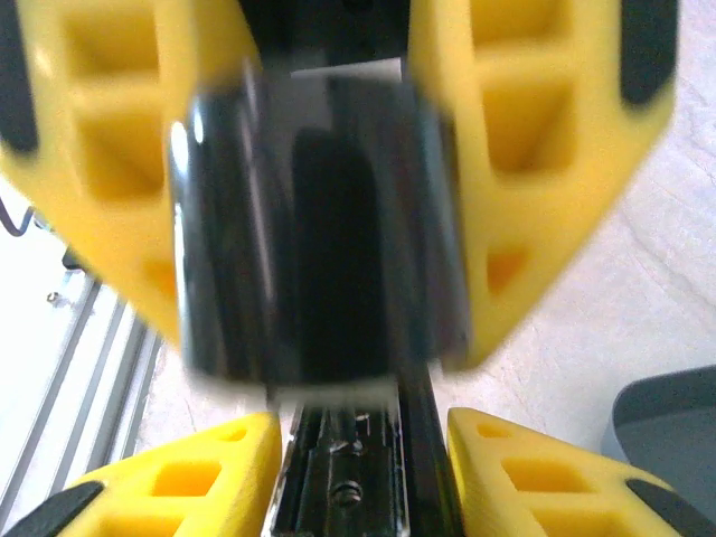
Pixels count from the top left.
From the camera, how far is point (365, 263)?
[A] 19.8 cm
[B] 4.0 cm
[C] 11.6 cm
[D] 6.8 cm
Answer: [B]
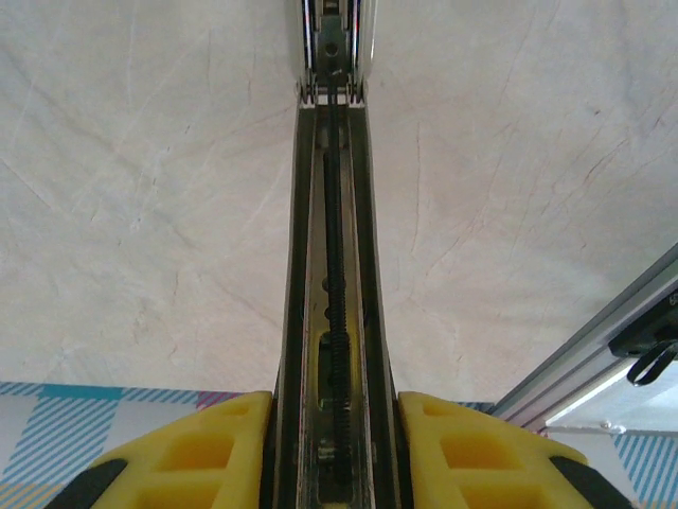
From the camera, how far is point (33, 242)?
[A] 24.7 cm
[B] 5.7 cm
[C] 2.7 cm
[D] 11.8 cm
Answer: [A]
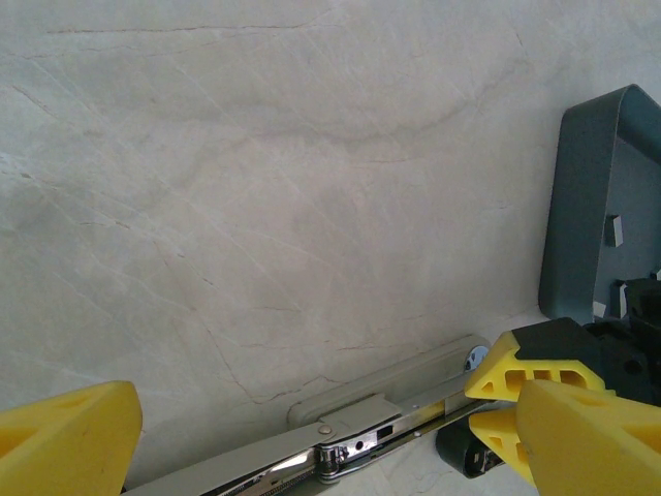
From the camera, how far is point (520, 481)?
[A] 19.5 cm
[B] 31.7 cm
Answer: [B]
